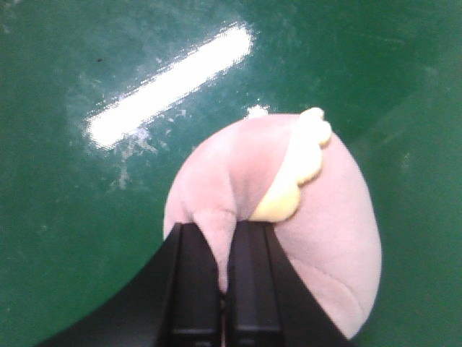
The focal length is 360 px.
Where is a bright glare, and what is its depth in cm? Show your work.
Location: (108, 126)
Edge pixels: (91, 138), (251, 34)
Span in pixels = sqrt((251 - 91)^2 + (138 - 34)^2) = 191 px
True span ≈ 10.3 cm
Distance = focal length * true span / span in pixels = 360 * 10.3 / 191 = 19.4 cm
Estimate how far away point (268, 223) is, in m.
0.112
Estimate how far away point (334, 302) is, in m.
0.122
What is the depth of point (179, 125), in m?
0.186
